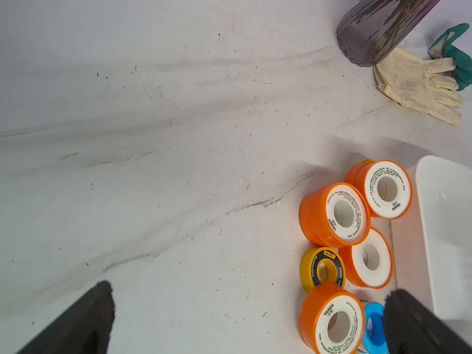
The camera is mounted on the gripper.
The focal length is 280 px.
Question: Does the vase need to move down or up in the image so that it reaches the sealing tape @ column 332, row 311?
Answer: Down

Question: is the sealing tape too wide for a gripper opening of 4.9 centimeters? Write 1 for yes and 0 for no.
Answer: 1

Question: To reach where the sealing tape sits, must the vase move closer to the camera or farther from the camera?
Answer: Closer

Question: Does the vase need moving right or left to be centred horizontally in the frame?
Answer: Left

